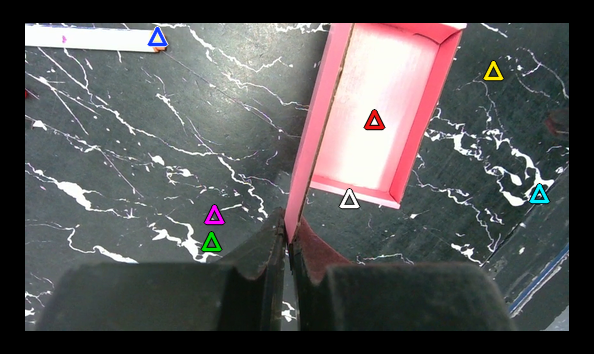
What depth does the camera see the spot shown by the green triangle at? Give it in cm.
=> 23.2
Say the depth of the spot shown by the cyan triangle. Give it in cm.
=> 25.5
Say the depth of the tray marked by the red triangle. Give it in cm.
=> 21.0
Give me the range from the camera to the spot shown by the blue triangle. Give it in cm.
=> 18.0
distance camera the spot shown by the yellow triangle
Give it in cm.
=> 22.0
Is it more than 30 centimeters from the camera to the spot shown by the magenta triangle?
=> No
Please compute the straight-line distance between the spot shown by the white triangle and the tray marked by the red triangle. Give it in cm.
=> 6.8
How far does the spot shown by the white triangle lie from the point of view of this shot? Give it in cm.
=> 23.6
